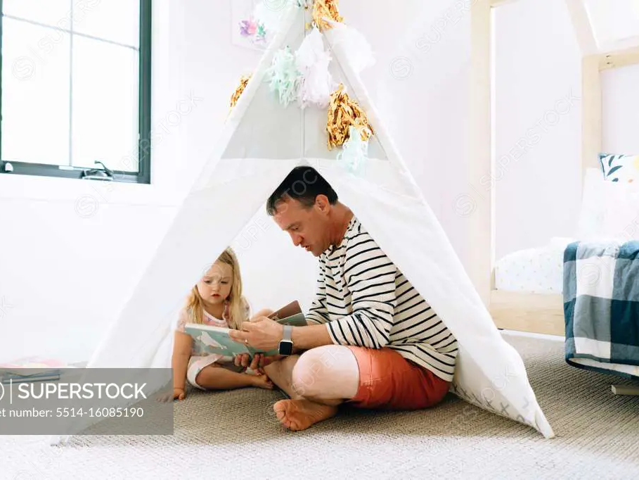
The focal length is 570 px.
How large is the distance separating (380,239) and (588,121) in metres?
1.80

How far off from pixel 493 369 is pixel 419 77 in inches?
96.3

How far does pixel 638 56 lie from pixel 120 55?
227 cm

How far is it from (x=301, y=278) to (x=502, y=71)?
1.67 meters

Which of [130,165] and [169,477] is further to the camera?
[130,165]

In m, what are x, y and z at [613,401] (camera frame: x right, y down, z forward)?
(0.82, 0.45, 1.58)

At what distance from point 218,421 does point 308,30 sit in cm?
95

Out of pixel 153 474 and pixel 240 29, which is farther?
pixel 240 29

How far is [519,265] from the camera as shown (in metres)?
1.88

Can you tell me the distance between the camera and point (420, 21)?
11.0 feet

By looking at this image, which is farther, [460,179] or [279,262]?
[460,179]

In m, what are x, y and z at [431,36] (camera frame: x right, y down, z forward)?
(0.66, -1.19, 3.33)

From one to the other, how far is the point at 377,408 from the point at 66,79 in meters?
1.84

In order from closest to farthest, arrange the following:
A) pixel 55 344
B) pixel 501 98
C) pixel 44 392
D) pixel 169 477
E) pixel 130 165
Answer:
1. pixel 169 477
2. pixel 44 392
3. pixel 55 344
4. pixel 130 165
5. pixel 501 98

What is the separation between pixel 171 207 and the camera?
248 cm

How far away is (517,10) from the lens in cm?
300

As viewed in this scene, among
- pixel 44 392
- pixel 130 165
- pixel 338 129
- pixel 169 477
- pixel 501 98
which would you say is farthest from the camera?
pixel 501 98

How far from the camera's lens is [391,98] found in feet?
11.1

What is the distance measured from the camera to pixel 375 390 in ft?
4.37

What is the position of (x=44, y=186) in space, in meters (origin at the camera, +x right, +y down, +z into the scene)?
(-1.01, -0.20, 2.12)

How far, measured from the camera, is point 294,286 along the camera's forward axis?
7.64 ft

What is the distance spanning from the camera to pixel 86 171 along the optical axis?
236 cm

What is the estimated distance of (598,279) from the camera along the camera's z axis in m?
1.47
